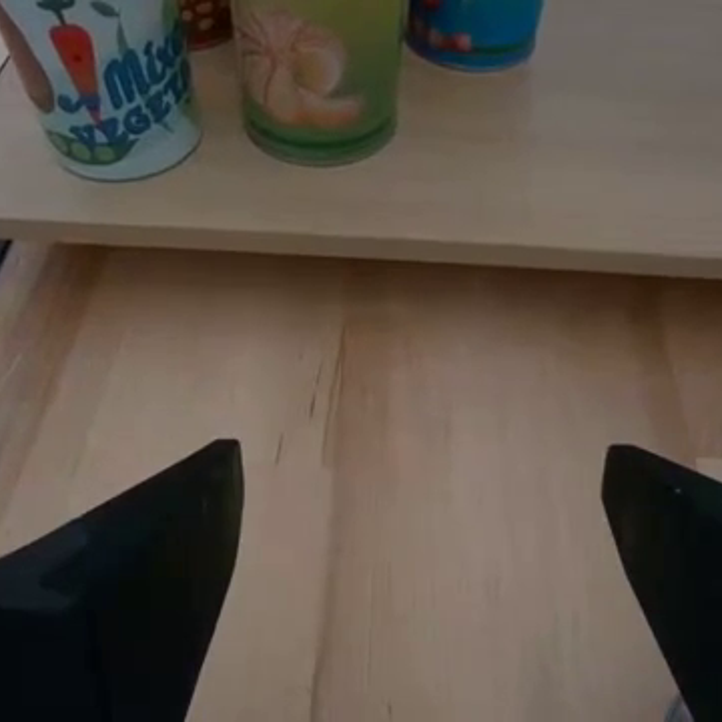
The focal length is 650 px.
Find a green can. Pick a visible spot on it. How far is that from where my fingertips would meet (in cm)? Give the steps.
Where the fingertips would meet: pixel (439, 480), depth ~ 11.0 cm
Green can: pixel (319, 47), depth ~ 22.7 cm
Ahead = object depth - fingertip depth = 22.7 - 11.0 = 11.7 cm
Right of the fingertips ~ -3.1 cm
Down from the fingertips ~ -13.1 cm
Total distance = sqrt(ahead**2 + right**2 + down**2) = sqrt(11.7**2 + (-3.1)**2 + (-13.1)**2) = 17.8 cm
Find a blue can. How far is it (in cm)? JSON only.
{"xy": [470, 33], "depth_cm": 29.7}
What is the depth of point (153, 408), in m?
0.253
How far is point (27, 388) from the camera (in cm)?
25.5
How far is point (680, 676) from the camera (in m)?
0.088
